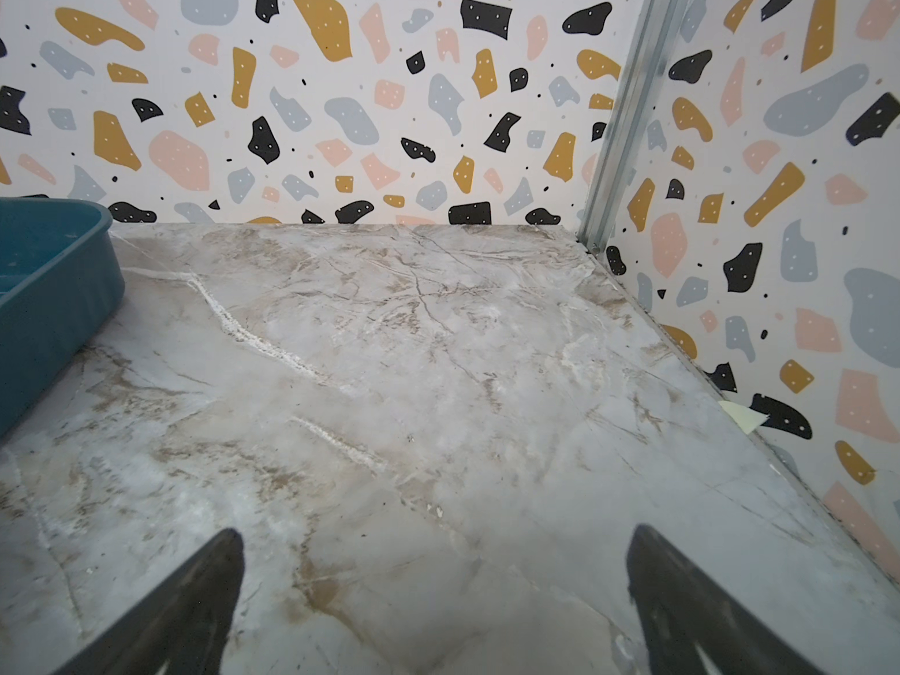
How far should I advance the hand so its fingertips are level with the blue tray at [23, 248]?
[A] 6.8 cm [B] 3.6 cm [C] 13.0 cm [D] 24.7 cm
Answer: D
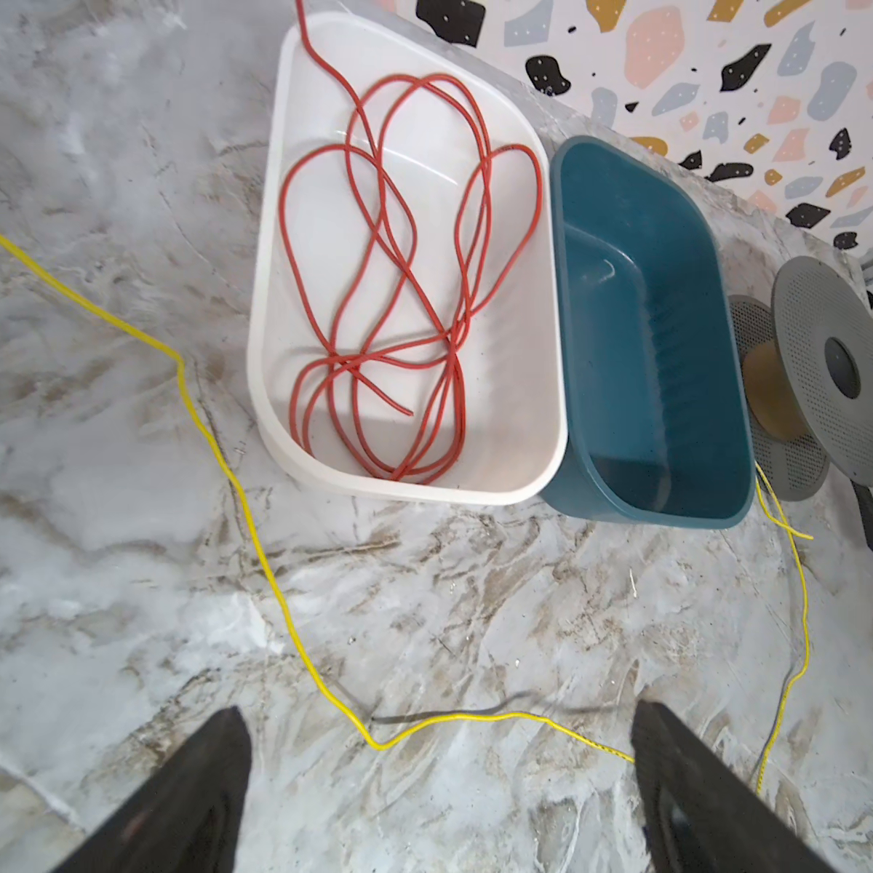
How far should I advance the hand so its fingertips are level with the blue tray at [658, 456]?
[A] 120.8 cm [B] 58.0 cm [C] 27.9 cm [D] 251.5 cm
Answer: C
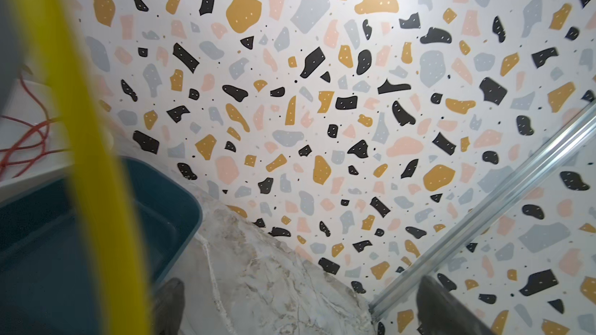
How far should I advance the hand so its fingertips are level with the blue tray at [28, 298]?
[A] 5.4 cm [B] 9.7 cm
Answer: B
